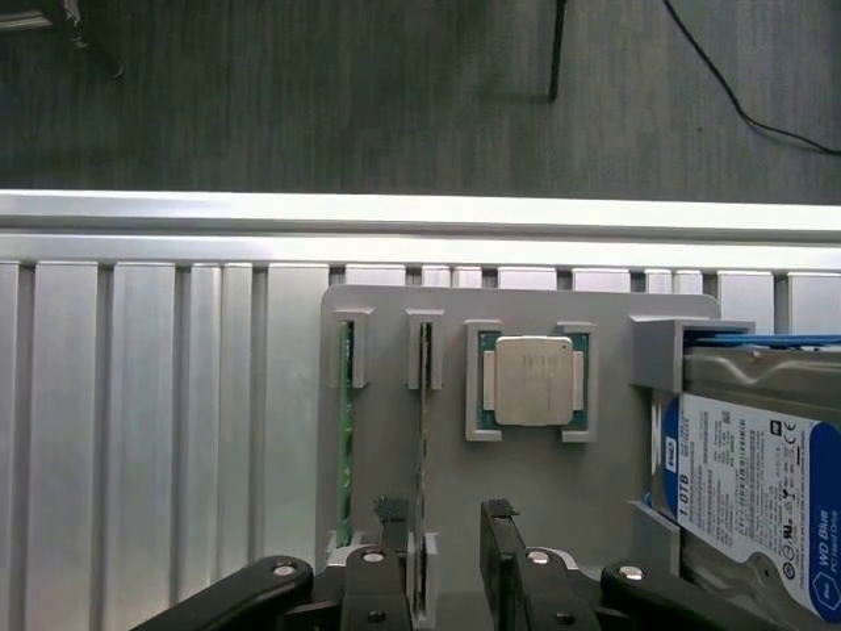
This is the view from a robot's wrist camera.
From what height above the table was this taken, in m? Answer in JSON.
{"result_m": 0.271}
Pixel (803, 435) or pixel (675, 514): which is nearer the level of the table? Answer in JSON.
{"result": "pixel (675, 514)"}
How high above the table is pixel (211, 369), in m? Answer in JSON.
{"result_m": 0.000}
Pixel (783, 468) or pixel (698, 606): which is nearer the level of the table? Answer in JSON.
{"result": "pixel (783, 468)"}
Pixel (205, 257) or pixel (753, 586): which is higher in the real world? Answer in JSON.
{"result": "pixel (753, 586)"}
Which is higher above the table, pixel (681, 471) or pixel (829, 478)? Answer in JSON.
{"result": "pixel (829, 478)"}
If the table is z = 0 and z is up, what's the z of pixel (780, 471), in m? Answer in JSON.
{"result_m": 0.102}
